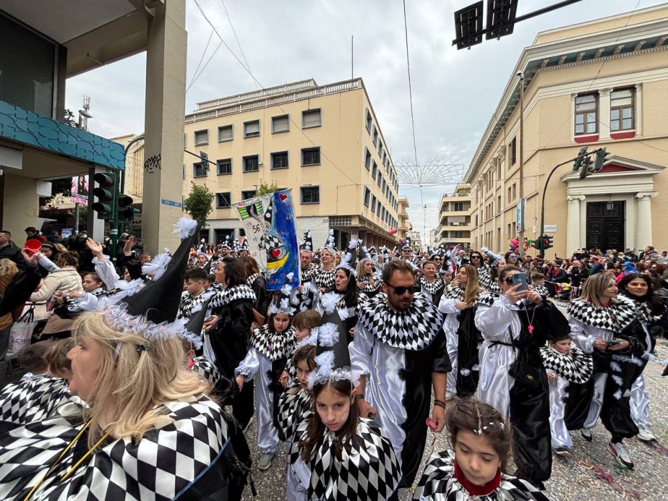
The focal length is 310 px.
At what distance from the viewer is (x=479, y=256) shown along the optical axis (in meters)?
6.94

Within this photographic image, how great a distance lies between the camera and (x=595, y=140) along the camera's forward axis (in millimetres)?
22203

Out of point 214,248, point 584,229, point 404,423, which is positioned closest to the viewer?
point 404,423

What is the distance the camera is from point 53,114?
962 cm

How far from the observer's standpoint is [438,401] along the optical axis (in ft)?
8.02

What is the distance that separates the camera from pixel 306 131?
25.1 meters

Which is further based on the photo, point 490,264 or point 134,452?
point 490,264

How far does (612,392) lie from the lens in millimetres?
3252

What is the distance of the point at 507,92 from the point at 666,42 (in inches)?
403

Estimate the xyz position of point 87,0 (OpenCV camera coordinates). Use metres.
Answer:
(-6.35, -6.44, 8.00)

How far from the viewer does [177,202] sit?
31.1 feet

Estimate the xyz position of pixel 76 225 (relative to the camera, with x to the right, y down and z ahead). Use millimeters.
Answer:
(-13254, -1294, 16016)

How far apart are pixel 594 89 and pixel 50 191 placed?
31.7 meters

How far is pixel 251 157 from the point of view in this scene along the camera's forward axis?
27.1 m

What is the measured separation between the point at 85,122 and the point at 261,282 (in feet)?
77.5

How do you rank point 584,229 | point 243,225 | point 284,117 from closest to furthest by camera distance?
point 243,225 → point 584,229 → point 284,117

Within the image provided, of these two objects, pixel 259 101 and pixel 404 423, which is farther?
pixel 259 101

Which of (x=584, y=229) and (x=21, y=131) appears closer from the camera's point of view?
(x=21, y=131)

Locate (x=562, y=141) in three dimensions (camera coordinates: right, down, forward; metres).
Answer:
(16.65, -7.96, 22.64)

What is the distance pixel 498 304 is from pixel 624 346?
171cm

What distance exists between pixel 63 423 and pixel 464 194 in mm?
79414

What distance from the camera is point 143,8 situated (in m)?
8.68

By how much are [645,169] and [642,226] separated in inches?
146
